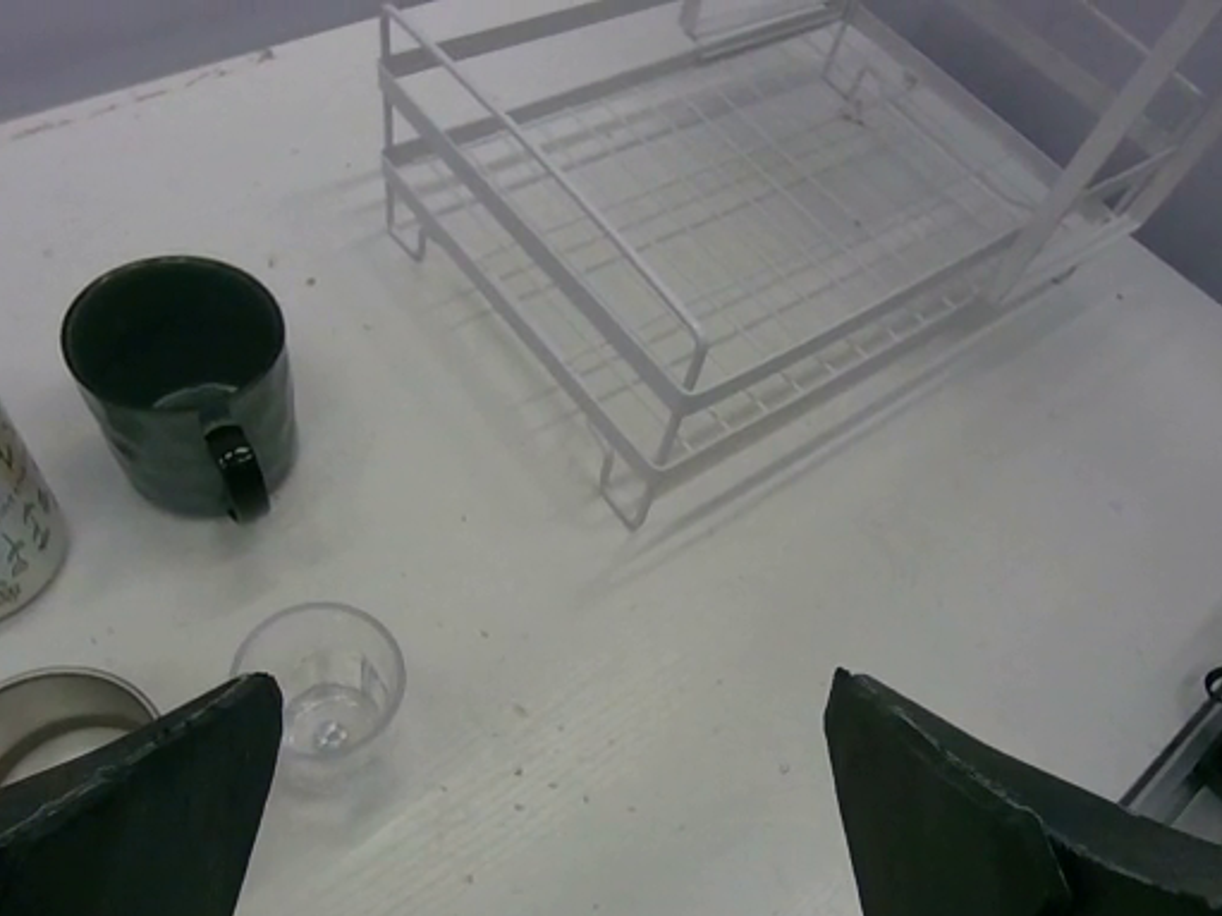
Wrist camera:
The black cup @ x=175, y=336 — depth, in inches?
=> About 17.2 inches from the camera.
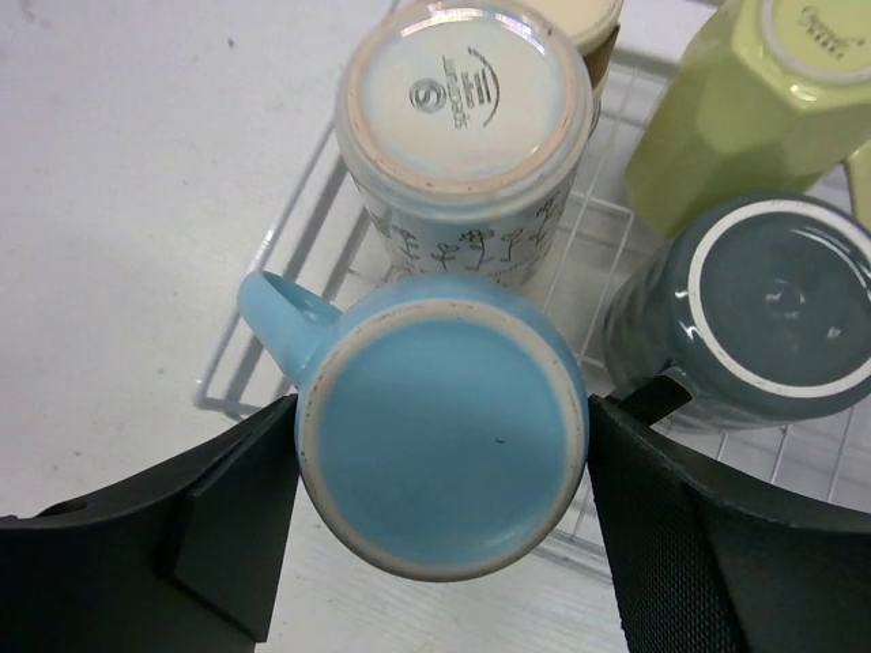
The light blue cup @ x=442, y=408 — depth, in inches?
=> About 4.6 inches from the camera.
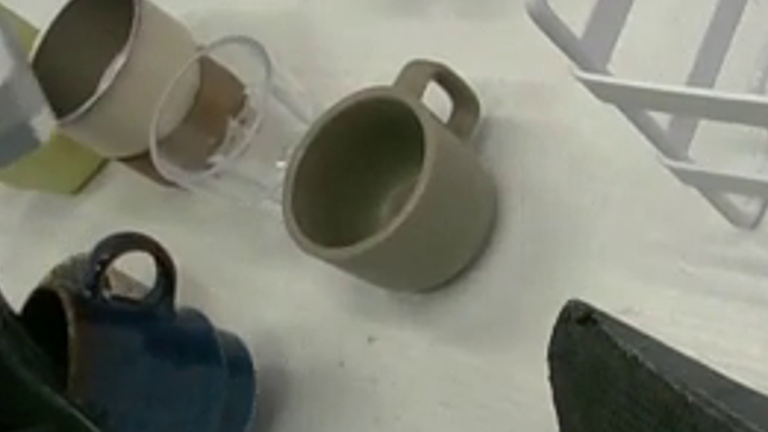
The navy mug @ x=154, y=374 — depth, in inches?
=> About 15.9 inches from the camera.
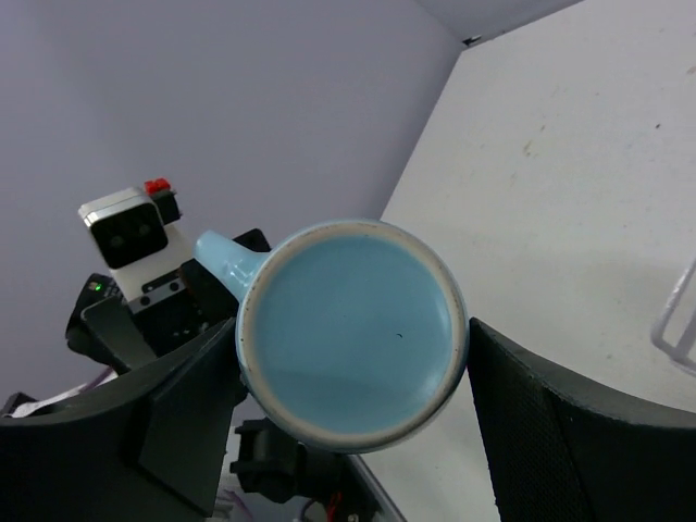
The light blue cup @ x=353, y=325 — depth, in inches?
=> About 4.6 inches from the camera.
